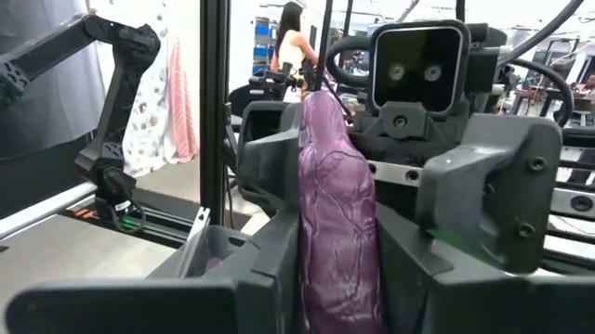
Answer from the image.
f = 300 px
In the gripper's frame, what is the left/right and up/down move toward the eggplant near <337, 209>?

To point right at the eggplant near <337, 209>, I need to shift 2 mm right and 13 mm up.

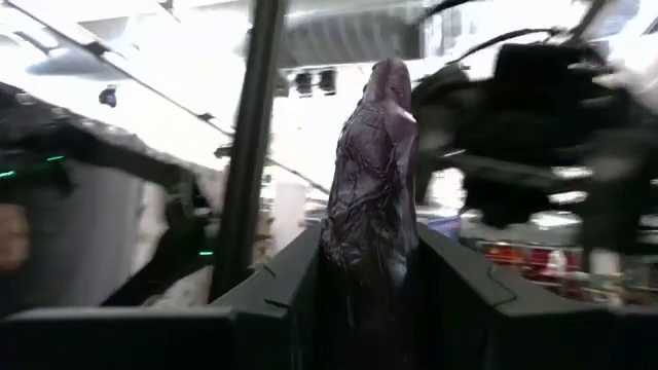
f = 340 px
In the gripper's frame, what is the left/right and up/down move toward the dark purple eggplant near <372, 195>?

To point right at the dark purple eggplant near <372, 195>, I need to shift 1 mm right and 23 mm up.

